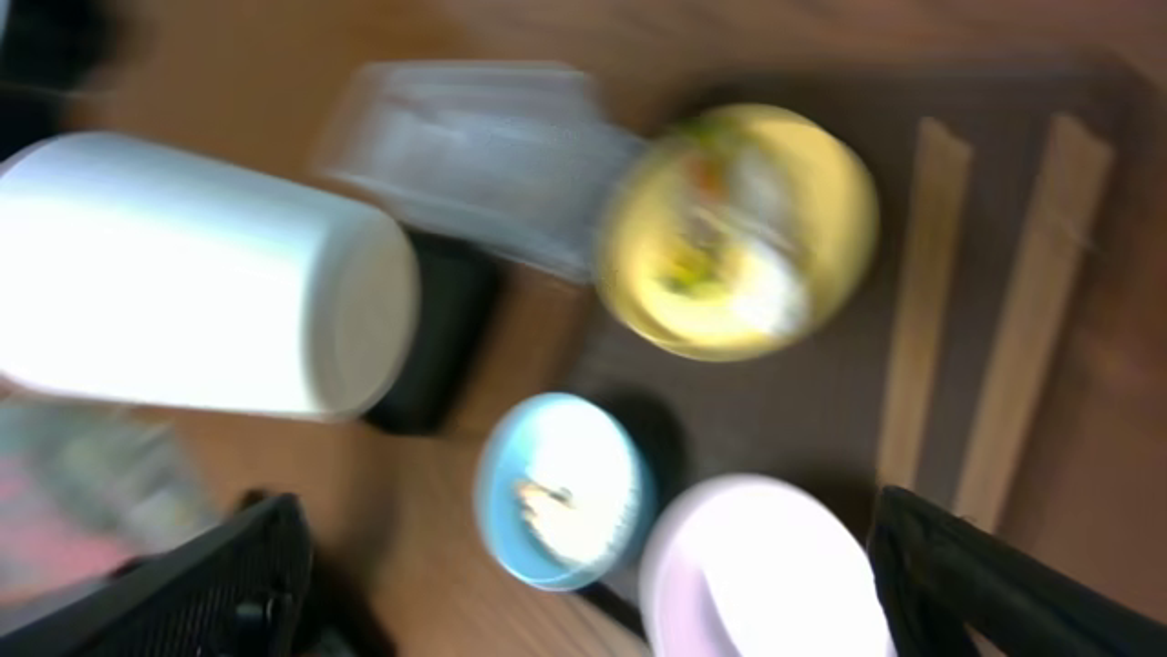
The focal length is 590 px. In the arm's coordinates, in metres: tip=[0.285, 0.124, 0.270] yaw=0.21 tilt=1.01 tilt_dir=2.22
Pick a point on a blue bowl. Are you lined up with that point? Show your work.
Blue bowl: pixel (557, 420)
Going straight down, the gripper lands at: (880, 587)
Error right in the picture ≈ -0.186 m
Error up in the picture ≈ 0.110 m
Picture right, in the arm's axes = (cos(yaw), sin(yaw)) = (cos(0.21), sin(0.21)) = (0.978, 0.208)
Picture up, in the arm's axes = (-sin(yaw), cos(yaw)) = (-0.208, 0.978)
Move = error right * picture right + error up * picture up = -0.186 * (0.978, 0.208) + 0.110 * (-0.208, 0.978) = (-0.205, 0.069) m
Goal = tip + move = (0.285, 0.124) + (-0.205, 0.069) = (0.080, 0.193) m
Length of the move = sqrt((-0.205)^2 + 0.069^2) = 0.216 m
Lined up (within 0.02 m)? 0.216 >= 0.02, so no
